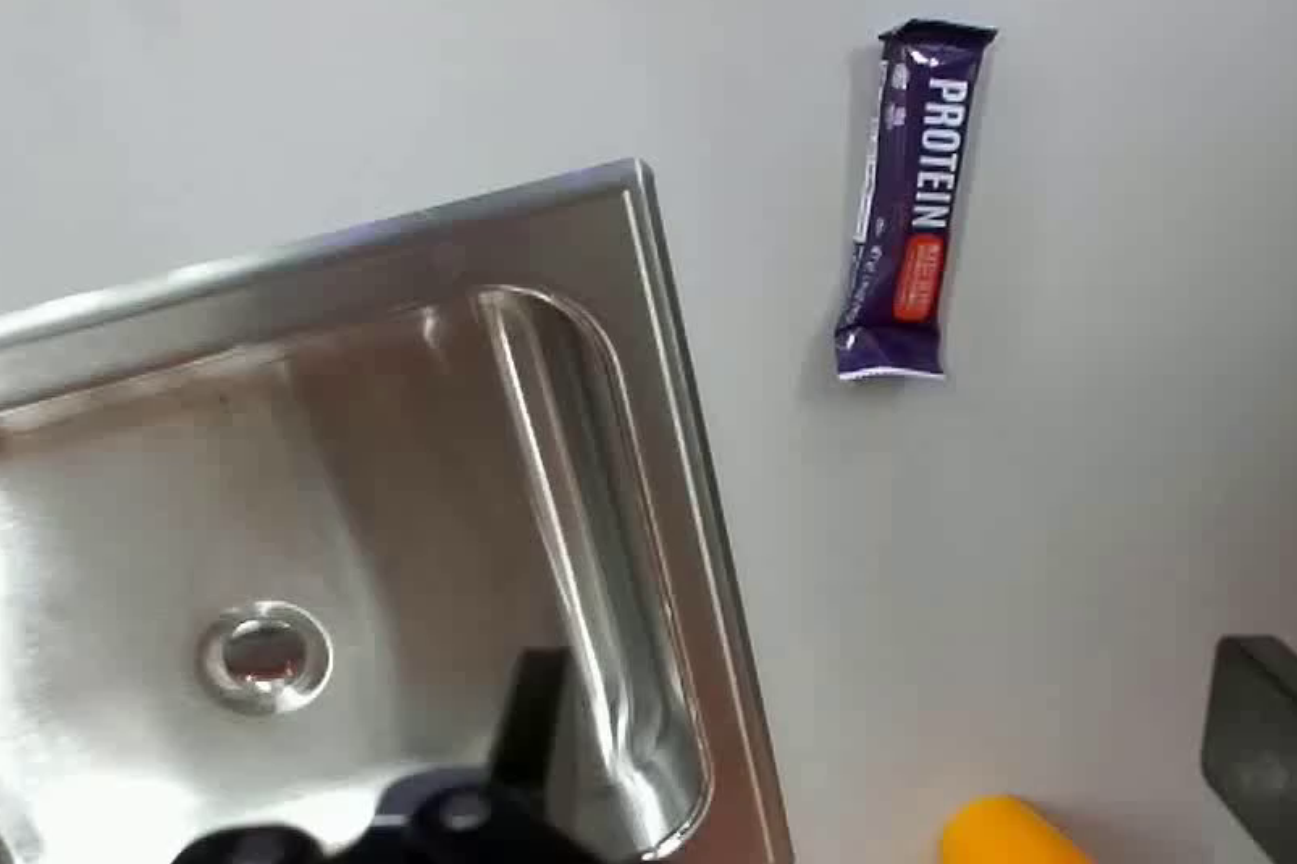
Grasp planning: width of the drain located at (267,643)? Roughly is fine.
6 centimeters.
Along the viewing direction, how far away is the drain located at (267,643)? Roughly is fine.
60 centimeters.
